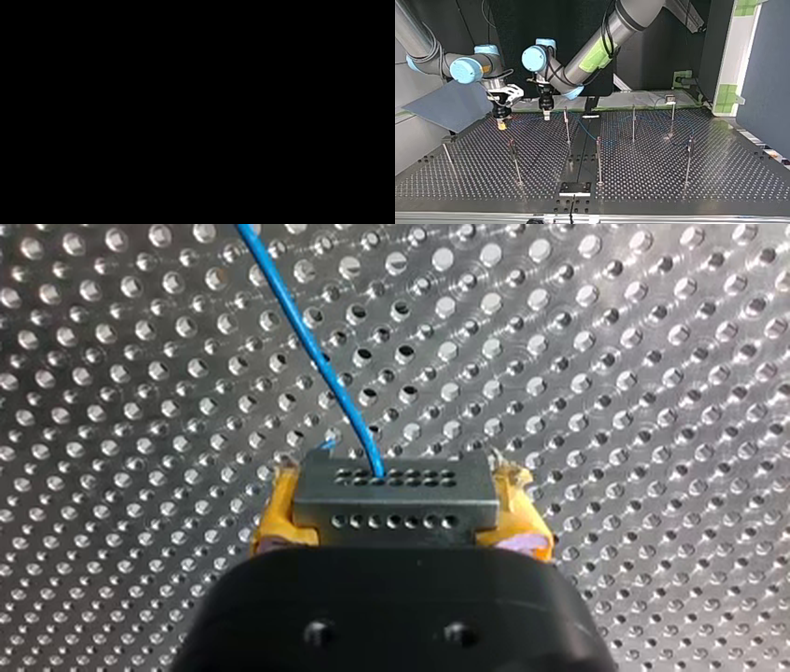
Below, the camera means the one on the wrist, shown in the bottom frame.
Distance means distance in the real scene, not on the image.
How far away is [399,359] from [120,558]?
8.36 inches

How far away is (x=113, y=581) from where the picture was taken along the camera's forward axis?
34.8cm

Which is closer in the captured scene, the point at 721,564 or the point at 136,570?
the point at 721,564

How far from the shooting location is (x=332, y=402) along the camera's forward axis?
0.278 meters

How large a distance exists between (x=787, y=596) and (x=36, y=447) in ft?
1.387

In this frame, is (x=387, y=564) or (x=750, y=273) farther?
(x=750, y=273)

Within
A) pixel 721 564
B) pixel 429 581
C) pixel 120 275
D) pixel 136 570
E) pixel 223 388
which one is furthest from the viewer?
pixel 136 570

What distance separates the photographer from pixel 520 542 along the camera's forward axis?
0.118m

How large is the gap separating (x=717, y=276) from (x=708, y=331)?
0.076ft

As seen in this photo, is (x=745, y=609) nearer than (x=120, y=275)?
No

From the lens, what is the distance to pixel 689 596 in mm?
318

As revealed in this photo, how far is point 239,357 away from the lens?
267mm

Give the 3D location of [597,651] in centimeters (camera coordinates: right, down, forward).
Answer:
(2.7, 2.6, 7.4)

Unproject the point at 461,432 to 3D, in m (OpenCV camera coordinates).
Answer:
(0.034, -0.012, 0.278)

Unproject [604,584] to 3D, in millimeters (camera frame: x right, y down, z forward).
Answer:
(121, 74, 319)

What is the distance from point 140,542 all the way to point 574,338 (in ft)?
0.866

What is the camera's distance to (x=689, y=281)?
0.235 metres

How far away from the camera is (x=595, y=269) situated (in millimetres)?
235

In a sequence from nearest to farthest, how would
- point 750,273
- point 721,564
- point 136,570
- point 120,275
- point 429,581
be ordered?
point 429,581 < point 750,273 < point 120,275 < point 721,564 < point 136,570

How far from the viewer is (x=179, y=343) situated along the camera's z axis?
0.265m

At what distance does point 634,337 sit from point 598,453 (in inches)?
2.32

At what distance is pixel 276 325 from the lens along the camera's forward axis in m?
0.259
